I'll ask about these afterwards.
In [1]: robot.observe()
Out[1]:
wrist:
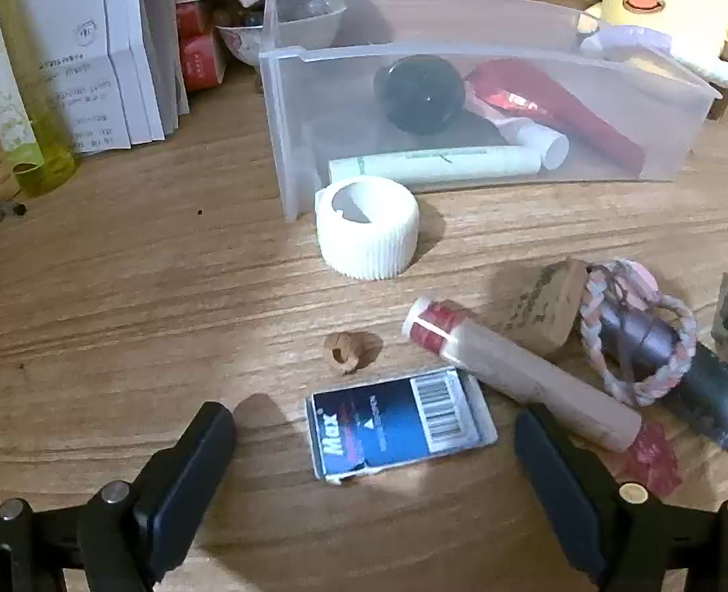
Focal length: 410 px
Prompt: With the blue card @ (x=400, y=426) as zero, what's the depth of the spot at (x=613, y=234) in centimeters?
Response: 6

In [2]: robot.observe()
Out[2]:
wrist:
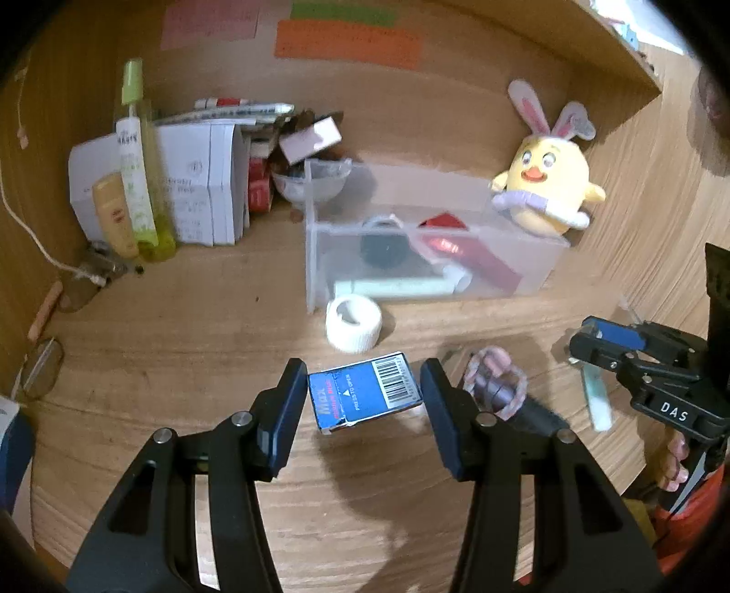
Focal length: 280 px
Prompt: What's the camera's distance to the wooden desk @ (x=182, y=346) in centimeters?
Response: 18

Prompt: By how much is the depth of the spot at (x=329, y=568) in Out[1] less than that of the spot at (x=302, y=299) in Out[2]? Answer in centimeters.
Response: 14

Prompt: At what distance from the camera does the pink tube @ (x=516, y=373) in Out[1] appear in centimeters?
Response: 11

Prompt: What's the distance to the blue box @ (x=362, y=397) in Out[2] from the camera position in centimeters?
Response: 11

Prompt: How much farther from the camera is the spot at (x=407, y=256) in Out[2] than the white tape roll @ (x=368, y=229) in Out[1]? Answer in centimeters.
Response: 6

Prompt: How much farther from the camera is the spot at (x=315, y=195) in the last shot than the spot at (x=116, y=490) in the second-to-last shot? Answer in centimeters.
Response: 25

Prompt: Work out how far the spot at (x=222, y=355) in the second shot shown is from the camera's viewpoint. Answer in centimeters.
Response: 18

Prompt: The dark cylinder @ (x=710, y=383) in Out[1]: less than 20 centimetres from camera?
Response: Yes

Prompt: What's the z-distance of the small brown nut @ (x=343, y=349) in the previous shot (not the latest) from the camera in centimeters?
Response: 13

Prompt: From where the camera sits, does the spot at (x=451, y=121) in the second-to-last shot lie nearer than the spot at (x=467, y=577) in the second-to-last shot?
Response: No

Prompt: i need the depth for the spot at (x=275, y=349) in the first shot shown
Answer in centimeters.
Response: 14

